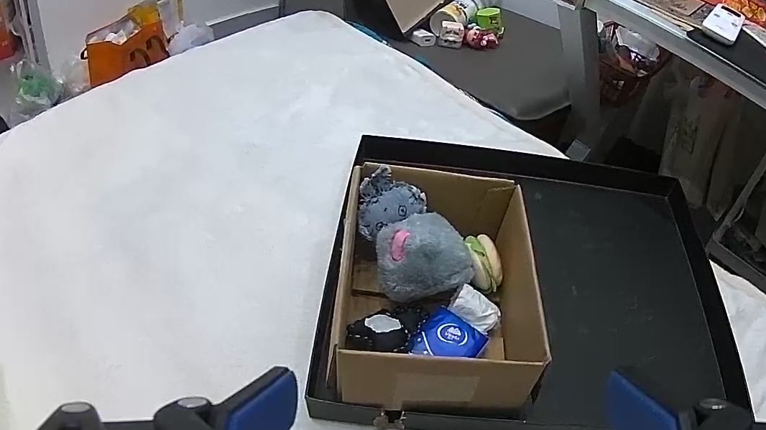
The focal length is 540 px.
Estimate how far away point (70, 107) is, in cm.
64.8
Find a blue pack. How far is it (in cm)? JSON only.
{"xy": [450, 335], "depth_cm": 45.2}
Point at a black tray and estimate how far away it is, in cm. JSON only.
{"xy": [612, 270], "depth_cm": 58.6}
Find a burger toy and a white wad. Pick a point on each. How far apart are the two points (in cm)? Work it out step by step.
Burger toy: at (490, 263), depth ≈ 49.0 cm
White wad: at (479, 306), depth ≈ 46.9 cm
Gap in the image plane ≈ 3.9 cm
Depth gap = 49.0 − 46.9 = 2.1 cm
Straight-line distance = √(gap in the image plane² + depth gap²) = √(3.9² + 2.1²) = 4.4 cm
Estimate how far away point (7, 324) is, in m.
0.40
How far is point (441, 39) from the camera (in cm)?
98.5
